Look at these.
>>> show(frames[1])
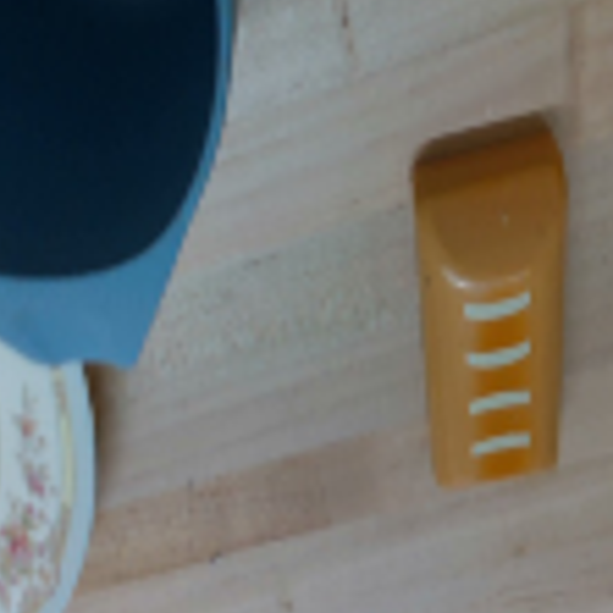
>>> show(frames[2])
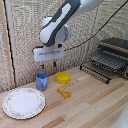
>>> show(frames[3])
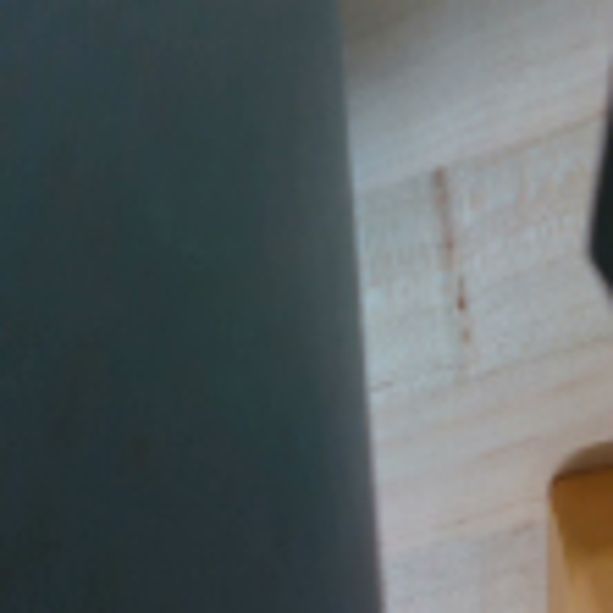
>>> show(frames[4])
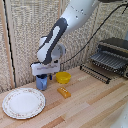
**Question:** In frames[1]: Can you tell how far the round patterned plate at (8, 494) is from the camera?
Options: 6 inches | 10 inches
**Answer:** 10 inches

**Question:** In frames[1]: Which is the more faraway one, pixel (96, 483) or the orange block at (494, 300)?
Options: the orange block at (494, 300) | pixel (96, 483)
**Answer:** pixel (96, 483)

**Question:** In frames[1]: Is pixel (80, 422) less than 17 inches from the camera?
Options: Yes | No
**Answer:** Yes

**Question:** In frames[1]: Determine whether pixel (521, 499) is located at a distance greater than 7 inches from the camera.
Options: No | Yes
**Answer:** Yes

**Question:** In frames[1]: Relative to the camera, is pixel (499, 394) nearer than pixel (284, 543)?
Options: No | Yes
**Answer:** Yes

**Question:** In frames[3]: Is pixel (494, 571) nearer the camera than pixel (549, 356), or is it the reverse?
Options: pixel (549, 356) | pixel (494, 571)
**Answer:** pixel (549, 356)

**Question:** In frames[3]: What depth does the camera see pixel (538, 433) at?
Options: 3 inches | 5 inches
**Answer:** 5 inches

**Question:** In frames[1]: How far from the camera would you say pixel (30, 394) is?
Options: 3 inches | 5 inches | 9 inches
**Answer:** 9 inches

